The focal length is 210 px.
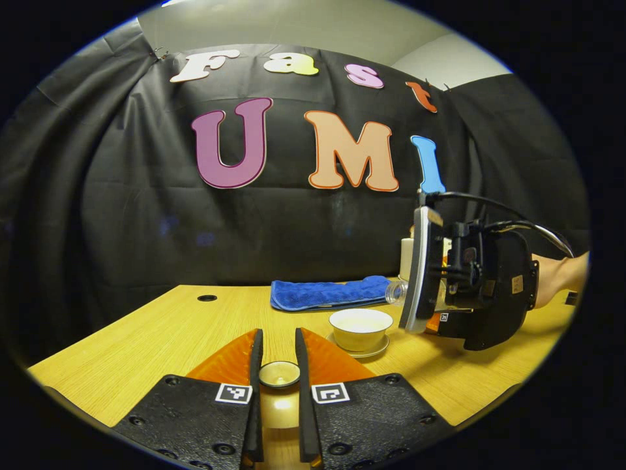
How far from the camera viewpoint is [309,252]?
2.101ft

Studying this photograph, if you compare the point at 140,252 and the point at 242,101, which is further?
the point at 242,101

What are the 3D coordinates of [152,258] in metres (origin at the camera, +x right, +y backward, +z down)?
(-0.506, -0.515, 0.085)

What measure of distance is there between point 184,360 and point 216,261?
43.2 centimetres

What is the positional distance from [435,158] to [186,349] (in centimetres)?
105.0

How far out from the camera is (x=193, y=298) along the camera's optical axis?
1.499 feet

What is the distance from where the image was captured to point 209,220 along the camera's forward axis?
57.0cm

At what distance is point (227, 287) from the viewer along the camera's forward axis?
593mm

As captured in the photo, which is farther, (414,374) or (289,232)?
(289,232)

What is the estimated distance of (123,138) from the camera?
411 mm

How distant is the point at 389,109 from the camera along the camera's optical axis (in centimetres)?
68.8

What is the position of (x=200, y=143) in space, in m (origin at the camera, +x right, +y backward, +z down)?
(-0.346, -0.537, -0.341)

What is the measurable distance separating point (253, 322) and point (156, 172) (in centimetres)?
60.3

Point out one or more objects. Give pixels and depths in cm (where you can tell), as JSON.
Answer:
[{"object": "small round lid", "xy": [280, 373]}, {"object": "open cream porcelain teacup", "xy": [362, 328], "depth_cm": 23.0}]

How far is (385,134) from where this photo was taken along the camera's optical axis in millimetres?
672

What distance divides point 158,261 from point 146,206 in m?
0.209

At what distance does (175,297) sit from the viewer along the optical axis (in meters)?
0.444
